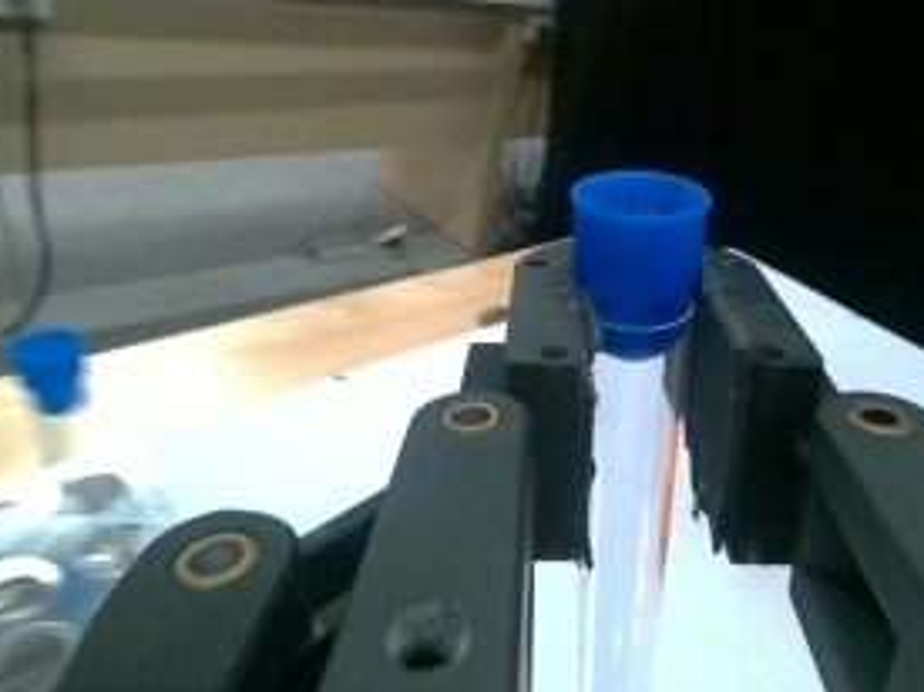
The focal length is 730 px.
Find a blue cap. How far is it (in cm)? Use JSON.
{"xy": [640, 267], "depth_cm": 9.6}
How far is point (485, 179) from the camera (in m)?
1.96
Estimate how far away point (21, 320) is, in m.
1.43
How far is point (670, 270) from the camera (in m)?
0.10
